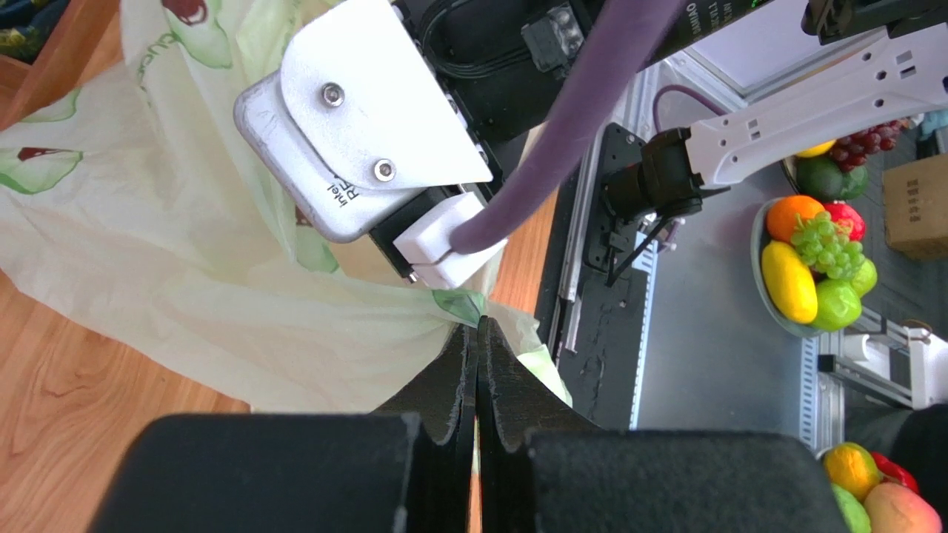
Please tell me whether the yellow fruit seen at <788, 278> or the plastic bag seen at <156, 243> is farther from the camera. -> The yellow fruit, I'd say.
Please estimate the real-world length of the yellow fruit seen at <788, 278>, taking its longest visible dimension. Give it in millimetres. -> around 125 millimetres
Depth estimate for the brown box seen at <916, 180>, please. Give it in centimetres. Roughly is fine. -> Its depth is about 264 centimetres.
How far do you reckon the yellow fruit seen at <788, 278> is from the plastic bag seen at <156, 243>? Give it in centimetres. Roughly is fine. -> It's about 74 centimetres.
